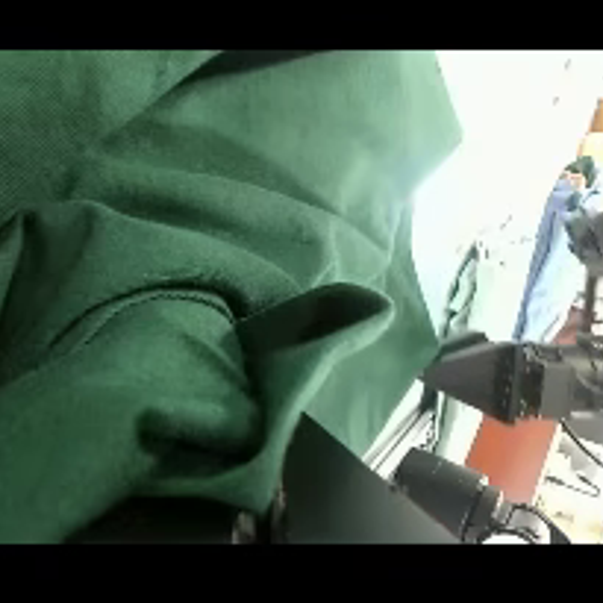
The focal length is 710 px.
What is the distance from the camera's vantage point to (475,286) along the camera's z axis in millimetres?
692

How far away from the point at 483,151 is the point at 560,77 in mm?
244

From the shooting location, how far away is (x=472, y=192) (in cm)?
59.0

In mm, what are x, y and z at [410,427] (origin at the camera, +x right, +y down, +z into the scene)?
(98, 114, 641)

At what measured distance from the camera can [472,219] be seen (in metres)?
0.61

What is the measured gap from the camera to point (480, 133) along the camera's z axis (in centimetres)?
56.4

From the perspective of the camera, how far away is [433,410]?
0.71 metres

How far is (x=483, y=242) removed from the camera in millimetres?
683

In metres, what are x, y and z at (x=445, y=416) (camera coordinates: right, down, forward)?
(0.151, 0.120, 0.746)

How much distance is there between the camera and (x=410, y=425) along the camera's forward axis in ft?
2.10

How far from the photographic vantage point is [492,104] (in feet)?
1.86

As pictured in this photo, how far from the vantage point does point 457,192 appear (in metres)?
0.55

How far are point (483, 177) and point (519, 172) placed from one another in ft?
0.46

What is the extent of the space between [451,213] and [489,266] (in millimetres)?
175

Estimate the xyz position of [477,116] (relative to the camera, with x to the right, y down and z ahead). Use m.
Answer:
(0.132, -0.139, 0.538)
